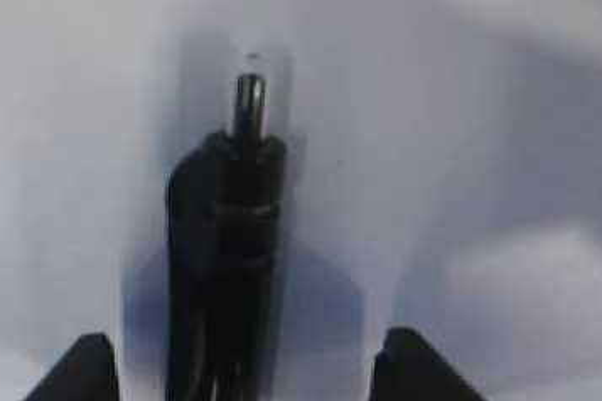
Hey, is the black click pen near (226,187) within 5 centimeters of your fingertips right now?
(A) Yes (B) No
(A) Yes
